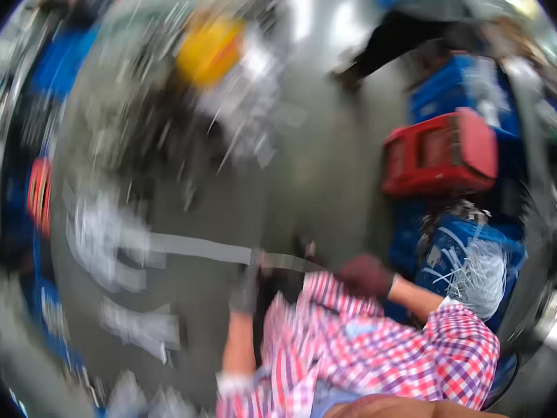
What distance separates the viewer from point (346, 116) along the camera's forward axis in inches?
52.33

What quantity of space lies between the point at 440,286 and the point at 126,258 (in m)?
1.124

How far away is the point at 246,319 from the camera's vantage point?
1.227ft

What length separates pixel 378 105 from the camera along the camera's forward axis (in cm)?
125.9

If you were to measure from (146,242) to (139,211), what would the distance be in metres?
0.089

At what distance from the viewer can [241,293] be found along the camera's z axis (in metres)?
0.374

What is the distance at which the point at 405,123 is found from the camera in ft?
3.846

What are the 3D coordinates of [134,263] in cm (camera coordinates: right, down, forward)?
(-42.3, 16.1, 51.0)

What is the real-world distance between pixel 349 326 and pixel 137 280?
594 mm

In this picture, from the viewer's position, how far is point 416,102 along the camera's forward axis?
40.70 inches

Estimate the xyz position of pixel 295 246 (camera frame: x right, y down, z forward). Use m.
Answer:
(0.099, 0.219, 1.256)

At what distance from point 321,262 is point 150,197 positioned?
0.985 metres

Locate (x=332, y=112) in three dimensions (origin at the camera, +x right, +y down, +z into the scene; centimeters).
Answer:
(37.4, -66.5, 134.0)

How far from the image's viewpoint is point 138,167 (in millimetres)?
446

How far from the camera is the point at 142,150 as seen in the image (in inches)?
14.91

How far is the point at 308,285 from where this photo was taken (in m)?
0.551
